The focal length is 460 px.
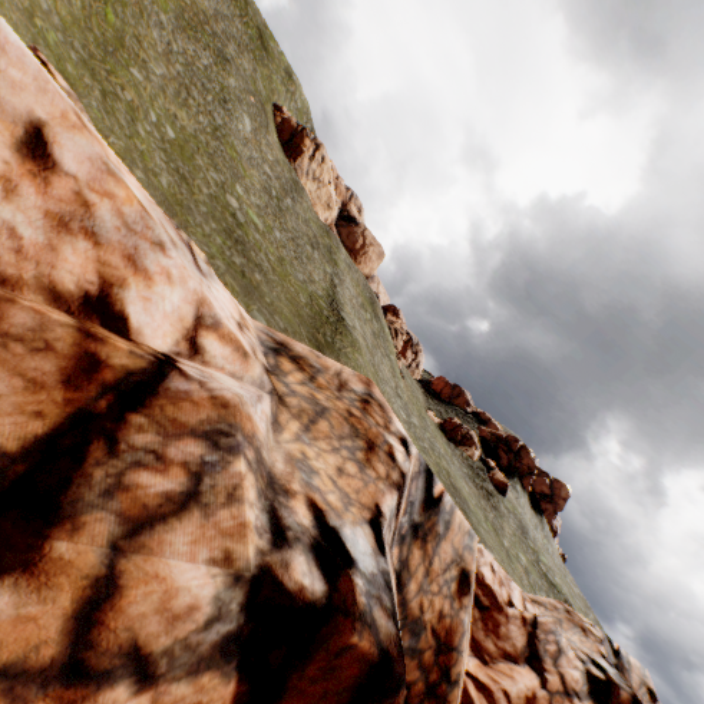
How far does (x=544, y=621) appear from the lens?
15.6m

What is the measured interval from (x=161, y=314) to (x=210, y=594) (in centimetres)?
283

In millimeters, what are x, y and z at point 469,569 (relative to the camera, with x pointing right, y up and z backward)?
(2420, -4514, -9165)

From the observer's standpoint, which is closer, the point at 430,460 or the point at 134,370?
the point at 134,370

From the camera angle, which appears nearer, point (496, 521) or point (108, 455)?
point (108, 455)

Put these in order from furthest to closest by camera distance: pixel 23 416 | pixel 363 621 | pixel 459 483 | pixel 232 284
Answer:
pixel 459 483 → pixel 232 284 → pixel 363 621 → pixel 23 416

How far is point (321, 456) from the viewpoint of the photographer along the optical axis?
6.19 meters

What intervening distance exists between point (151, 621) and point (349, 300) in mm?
45034

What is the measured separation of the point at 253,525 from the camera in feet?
14.4

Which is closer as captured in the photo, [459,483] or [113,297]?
[113,297]

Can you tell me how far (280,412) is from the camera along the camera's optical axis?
6.22 meters

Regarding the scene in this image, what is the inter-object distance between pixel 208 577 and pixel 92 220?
3.40 metres

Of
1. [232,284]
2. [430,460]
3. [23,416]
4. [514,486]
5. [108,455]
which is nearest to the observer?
[23,416]

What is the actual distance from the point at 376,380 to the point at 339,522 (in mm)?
33891

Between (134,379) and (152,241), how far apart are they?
5.11 feet

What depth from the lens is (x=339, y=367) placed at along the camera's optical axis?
8.63 metres

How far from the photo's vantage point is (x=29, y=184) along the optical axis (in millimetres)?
3877

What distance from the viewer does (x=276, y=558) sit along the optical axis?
4446mm

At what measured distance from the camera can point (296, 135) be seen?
62827 millimetres

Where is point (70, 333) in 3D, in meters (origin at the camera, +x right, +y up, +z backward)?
(-2.34, 0.14, -3.82)

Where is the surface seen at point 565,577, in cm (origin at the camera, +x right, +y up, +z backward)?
(2993, -3171, -6239)

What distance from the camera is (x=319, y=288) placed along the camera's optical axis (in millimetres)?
40545

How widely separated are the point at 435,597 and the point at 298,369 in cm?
494
